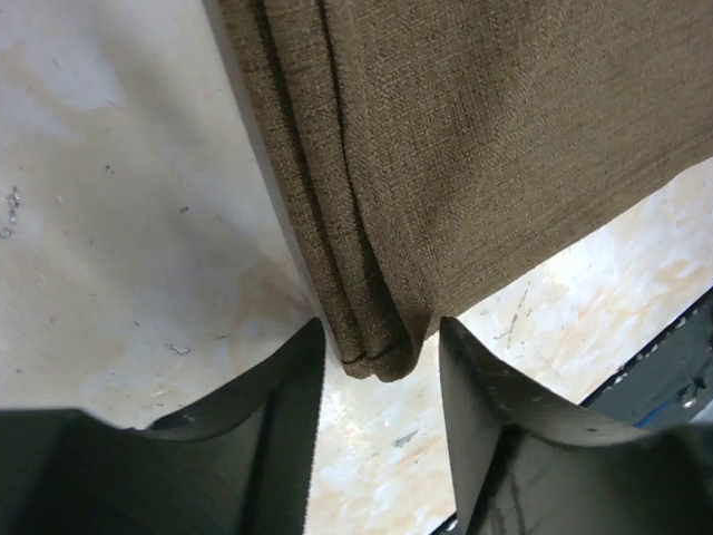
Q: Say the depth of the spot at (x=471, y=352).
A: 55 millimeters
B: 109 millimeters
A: B
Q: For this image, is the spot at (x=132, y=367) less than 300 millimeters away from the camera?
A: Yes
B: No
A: A
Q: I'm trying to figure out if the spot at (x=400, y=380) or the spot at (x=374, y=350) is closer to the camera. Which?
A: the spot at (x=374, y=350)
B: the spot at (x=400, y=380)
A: A
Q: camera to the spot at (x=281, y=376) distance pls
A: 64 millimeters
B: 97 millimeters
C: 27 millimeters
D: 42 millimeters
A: B
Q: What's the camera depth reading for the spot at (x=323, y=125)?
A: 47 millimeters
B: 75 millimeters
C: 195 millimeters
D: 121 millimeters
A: D
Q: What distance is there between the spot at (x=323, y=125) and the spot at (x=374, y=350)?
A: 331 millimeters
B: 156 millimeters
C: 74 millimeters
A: C
